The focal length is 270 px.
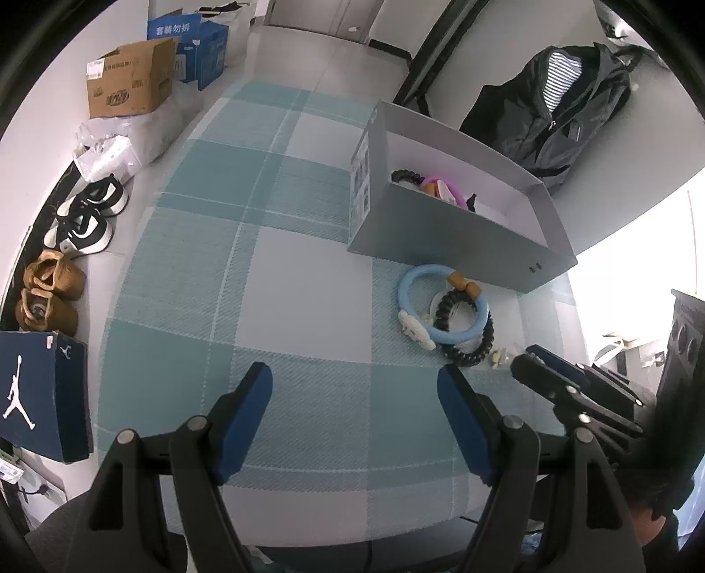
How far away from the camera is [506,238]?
0.145 metres

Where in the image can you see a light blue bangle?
(403,295)

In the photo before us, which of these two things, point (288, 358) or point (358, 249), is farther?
point (358, 249)

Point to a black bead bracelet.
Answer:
[467,355]

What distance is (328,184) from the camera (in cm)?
18.4

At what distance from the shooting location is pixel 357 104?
24.6cm

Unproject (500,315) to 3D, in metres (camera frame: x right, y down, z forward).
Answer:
(0.117, 0.012, 0.195)

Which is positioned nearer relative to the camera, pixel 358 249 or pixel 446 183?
pixel 358 249

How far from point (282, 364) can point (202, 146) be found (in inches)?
6.74

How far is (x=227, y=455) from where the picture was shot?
2.46 inches

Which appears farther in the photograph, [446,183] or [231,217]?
[446,183]

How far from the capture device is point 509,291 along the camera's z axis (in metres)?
0.210

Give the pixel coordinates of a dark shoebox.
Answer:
[40, 388]

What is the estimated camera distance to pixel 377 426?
0.440 feet

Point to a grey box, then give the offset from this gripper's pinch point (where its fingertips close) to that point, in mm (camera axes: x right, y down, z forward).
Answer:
[441, 233], offset (51, -73, 17)

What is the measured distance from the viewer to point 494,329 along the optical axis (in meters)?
0.187

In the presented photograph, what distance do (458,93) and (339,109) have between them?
1000 millimetres

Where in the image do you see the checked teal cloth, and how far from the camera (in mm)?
(273,273), 146 mm

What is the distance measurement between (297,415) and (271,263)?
8.4 centimetres

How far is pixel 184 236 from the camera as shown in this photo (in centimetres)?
13.3

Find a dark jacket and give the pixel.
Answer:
(560, 106)

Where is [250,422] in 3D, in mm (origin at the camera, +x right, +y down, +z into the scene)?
(-36, 42, 83)

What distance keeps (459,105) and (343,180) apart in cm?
103.6
